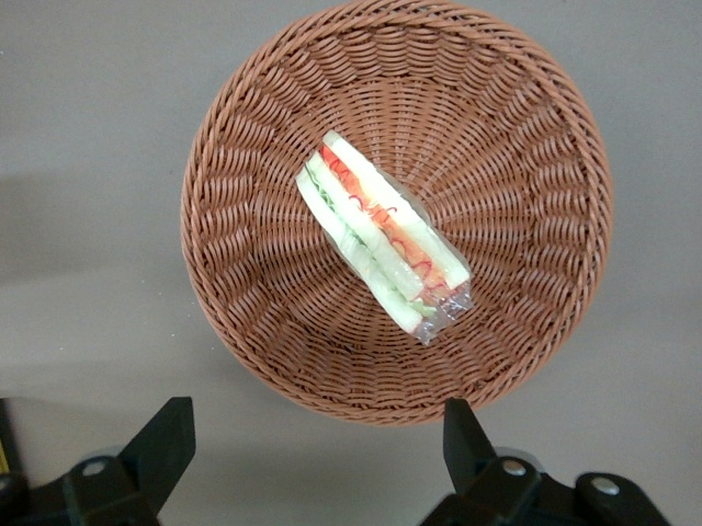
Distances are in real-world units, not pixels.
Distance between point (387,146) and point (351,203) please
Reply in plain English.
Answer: Close to 7.3 cm.
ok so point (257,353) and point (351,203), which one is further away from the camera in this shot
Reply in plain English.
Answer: Point (257,353).
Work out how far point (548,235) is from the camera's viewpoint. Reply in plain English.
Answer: Roughly 31.4 cm from the viewpoint.
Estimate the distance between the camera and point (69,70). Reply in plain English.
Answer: It's about 32.4 cm away.
